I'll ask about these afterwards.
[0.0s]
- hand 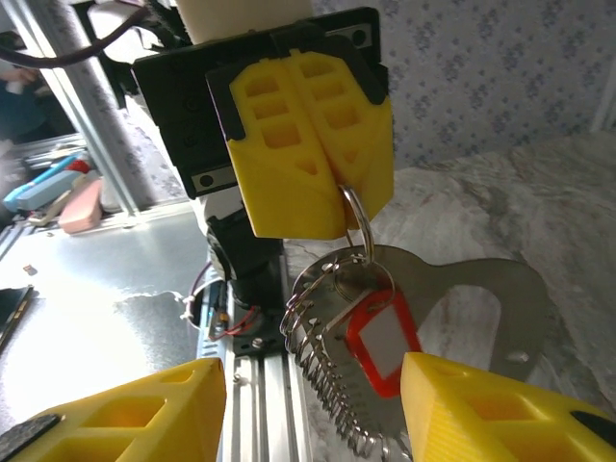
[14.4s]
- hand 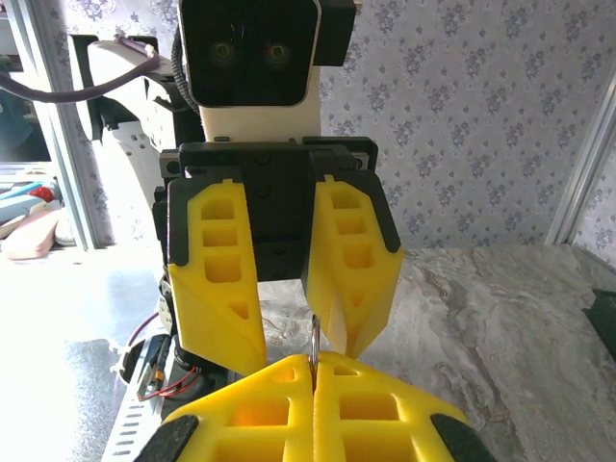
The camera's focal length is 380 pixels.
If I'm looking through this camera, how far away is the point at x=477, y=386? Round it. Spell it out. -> forty-seven centimetres
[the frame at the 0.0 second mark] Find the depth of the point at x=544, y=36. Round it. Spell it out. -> sixty-eight centimetres
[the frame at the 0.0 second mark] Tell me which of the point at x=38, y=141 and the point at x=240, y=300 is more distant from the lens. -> the point at x=38, y=141
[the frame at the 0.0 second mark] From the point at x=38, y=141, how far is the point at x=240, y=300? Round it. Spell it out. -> one hundred four centimetres
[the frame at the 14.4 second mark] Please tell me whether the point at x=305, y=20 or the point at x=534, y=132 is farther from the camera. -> the point at x=534, y=132
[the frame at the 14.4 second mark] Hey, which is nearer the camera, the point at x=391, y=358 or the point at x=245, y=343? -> the point at x=245, y=343
